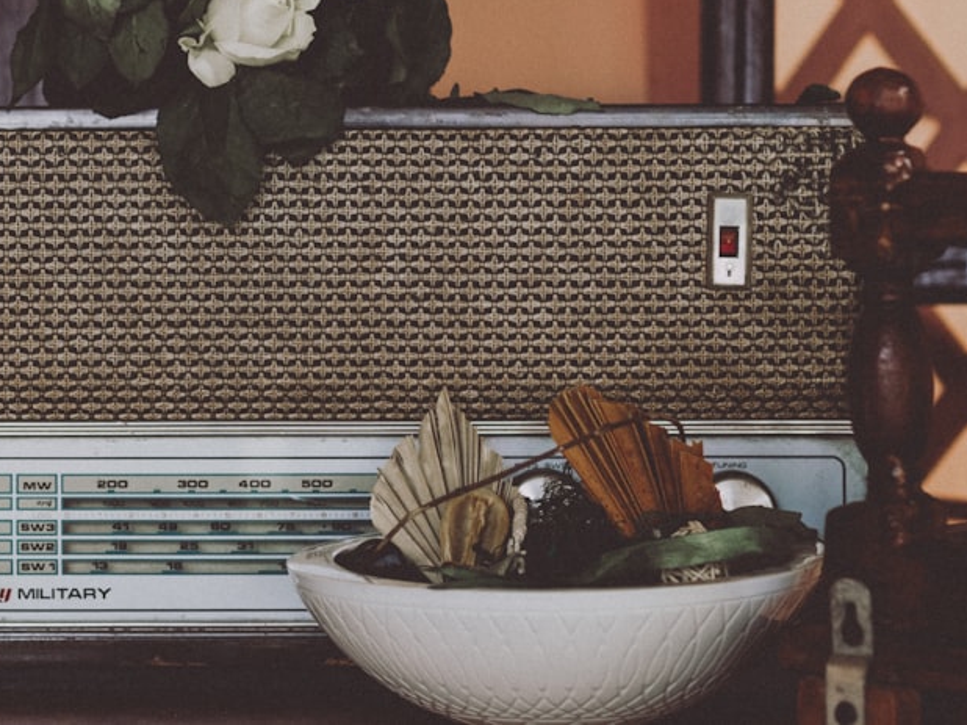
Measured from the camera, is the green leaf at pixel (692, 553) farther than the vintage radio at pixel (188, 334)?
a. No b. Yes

a

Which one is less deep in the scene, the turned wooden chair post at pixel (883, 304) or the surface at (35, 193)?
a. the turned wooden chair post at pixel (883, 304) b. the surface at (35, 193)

a

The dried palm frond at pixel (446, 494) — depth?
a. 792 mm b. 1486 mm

a

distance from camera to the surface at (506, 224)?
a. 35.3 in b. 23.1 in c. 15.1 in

a

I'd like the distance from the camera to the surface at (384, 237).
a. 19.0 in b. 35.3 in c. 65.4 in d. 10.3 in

b

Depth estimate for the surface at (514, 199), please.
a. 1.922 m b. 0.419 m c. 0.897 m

c

